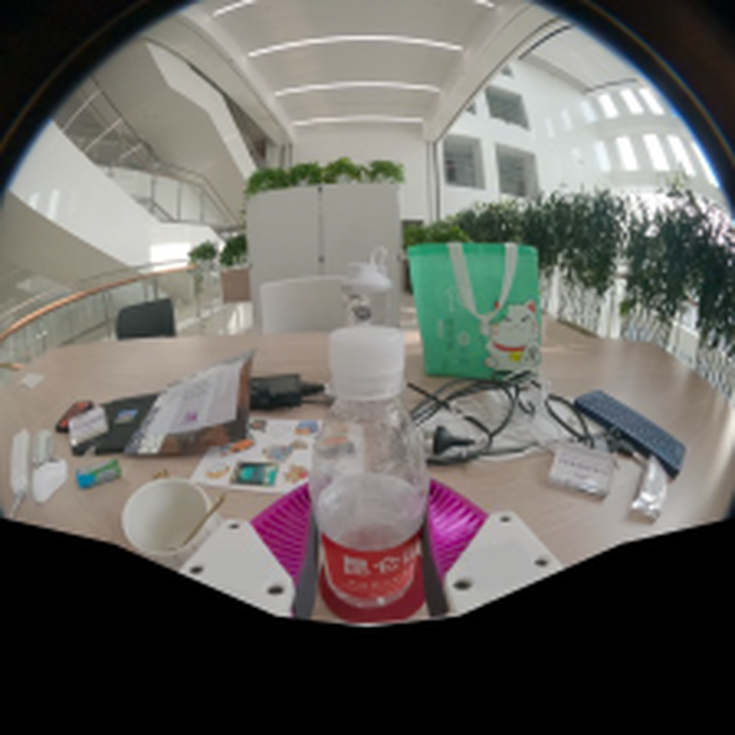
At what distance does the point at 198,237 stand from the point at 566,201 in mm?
5641

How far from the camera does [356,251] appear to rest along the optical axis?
8.609 ft

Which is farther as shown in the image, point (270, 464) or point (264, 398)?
point (264, 398)

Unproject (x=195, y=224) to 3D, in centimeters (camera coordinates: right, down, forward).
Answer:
(-316.9, -257.0, 401.7)

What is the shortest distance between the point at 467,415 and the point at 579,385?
1.024ft

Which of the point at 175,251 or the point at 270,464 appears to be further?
the point at 175,251

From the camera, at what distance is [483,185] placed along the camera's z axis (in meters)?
5.243

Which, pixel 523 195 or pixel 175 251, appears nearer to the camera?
pixel 175 251

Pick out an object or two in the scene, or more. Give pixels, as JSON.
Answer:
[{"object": "capped water bottle", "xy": [369, 477]}]

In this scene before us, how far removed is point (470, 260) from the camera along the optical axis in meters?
0.457

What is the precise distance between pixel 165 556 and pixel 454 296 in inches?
20.85

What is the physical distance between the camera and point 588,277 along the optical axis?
7.271ft

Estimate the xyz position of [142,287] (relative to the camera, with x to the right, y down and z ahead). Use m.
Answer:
(-3.462, -1.204, 3.199)

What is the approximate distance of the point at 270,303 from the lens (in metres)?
0.908

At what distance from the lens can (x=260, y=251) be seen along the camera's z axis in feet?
8.392

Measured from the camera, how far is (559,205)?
2.228 m

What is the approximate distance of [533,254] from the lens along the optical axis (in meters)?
0.426

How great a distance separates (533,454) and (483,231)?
4.442m
